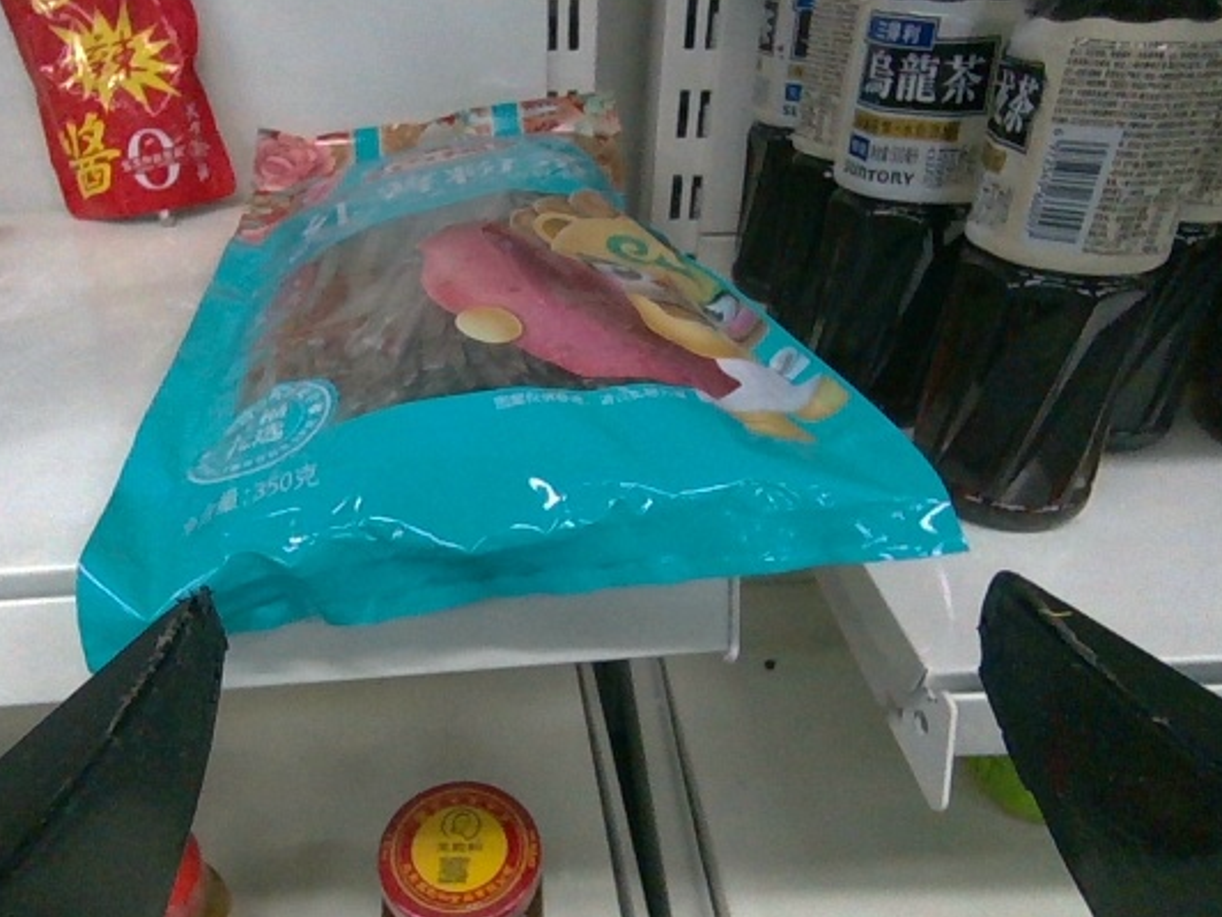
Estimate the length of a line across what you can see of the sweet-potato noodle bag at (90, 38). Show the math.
True span: about 9.0 cm
Endpoints: (25, 61), (192, 4)
Span in the image = sqrt((192 - 25)^2 + (61 - 4)^2) = 176 px
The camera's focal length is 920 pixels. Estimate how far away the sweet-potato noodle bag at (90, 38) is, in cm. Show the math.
Distance = focal length * true span / span in the image = 920 * 9.0 / 176 = 47.0 cm
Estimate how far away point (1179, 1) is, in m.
0.257
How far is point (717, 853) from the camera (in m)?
0.499
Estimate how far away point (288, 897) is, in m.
0.487
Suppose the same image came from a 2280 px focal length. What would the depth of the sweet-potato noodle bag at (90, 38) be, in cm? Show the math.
Distance = focal length * true span / span in the image = 2280 * 9.0 / 176 = 116.6 cm
